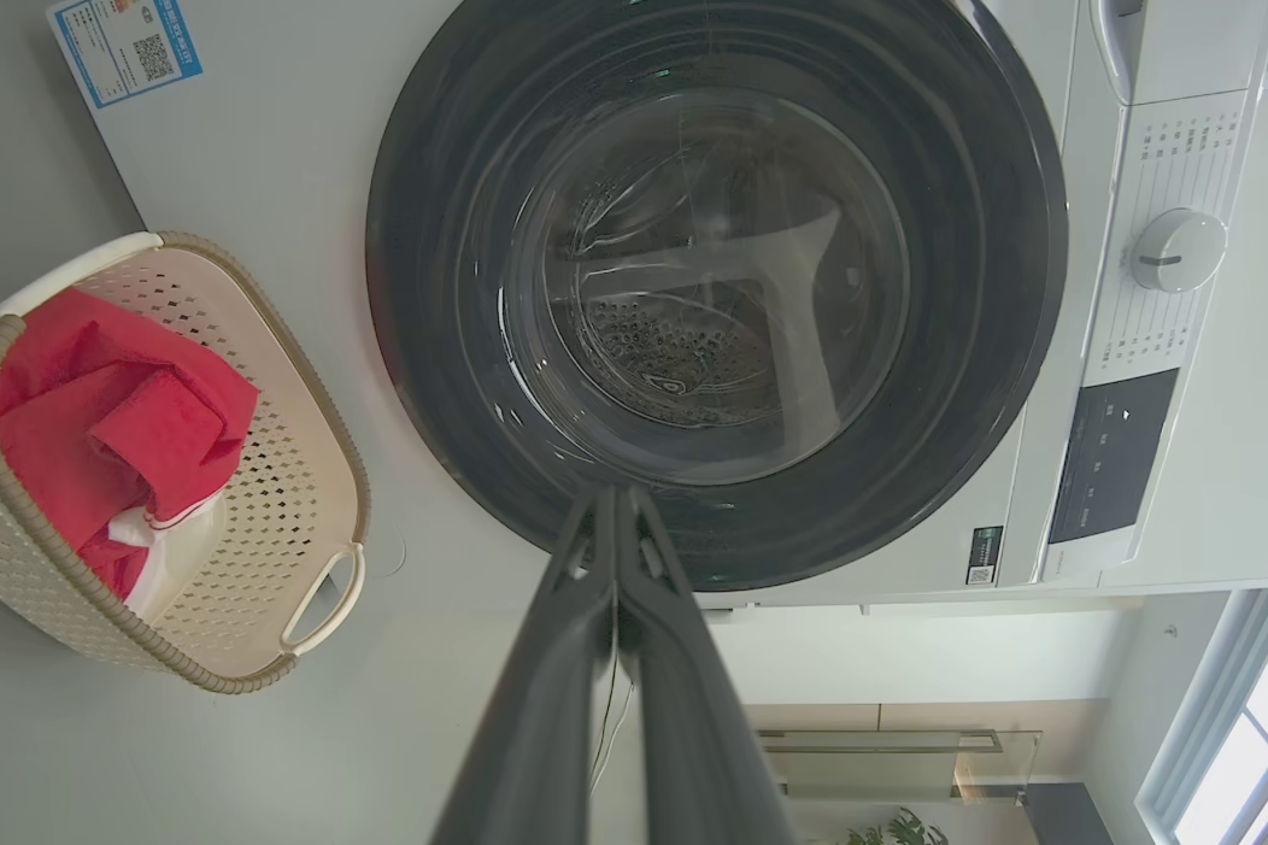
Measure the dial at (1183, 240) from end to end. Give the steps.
Actual size ≈ 5.0 cm
Edge pixels: (1159, 289), (1198, 210)
Size in pixels = √((1198 − 1159)² + (289 − 210)²) = 88 px
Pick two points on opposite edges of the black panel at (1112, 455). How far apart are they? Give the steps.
Actual size ≈ 6.4 cm
Edge pixels: (1069, 444), (1151, 466)
Size in pixels = √((1151 − 1069)² + (466 − 444)²) = 85 px
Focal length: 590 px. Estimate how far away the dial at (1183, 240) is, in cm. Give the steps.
Distance from the camera = focal length × actual size ÷ size in pixels = 590 × 5.0 ÷ 88 = 33.5 cm
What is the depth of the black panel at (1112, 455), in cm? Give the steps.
Distance from the camera = focal length × actual size ÷ size in pixels = 590 × 6.4 ÷ 85 = 44.4 cm
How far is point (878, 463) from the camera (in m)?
0.433
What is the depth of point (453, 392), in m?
0.440
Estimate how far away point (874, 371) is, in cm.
44.1
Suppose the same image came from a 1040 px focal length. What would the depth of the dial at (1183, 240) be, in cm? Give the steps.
Distance from the camera = focal length × actual size ÷ size in pixels = 1040 × 5.0 ÷ 88 = 59.1 cm
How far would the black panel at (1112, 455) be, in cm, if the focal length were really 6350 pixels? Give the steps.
Distance from the camera = focal length × actual size ÷ size in pixels = 6350 × 6.4 ÷ 85 = 478.1 cm
